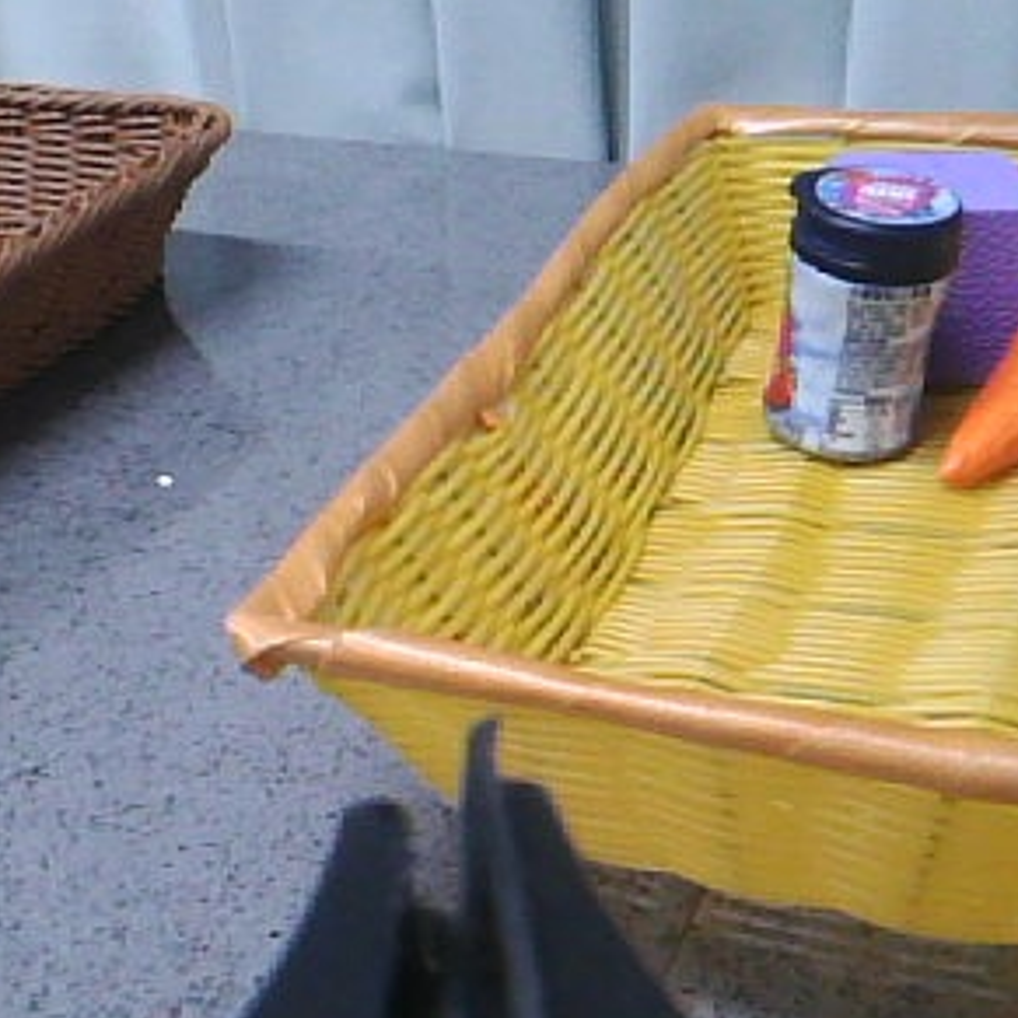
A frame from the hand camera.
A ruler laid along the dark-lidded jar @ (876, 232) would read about 8.6 cm.
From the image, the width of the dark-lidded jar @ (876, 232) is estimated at 4.1 cm.
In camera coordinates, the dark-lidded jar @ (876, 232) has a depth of 48.1 cm.
